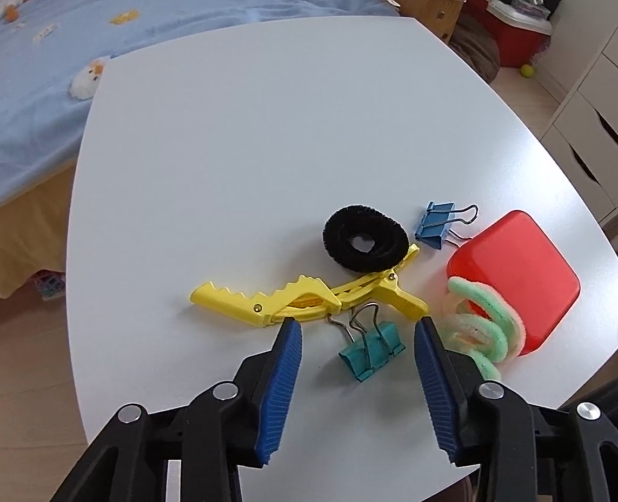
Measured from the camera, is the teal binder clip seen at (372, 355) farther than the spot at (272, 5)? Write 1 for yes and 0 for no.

0

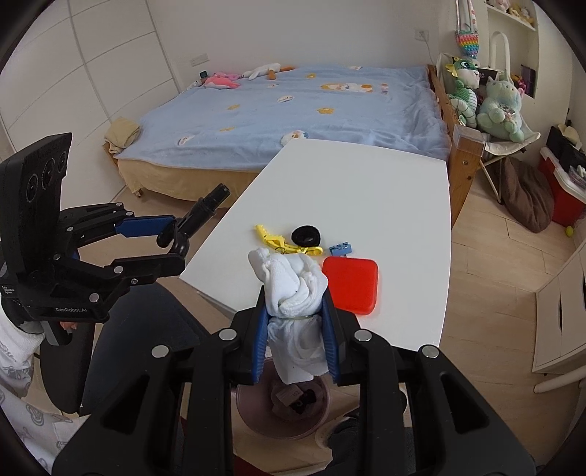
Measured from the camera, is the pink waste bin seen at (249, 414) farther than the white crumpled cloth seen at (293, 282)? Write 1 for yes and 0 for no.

1

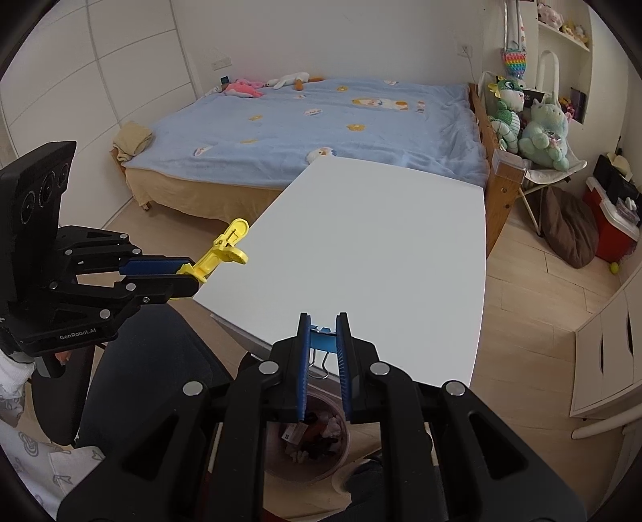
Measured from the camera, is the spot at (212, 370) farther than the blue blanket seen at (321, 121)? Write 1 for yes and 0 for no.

0

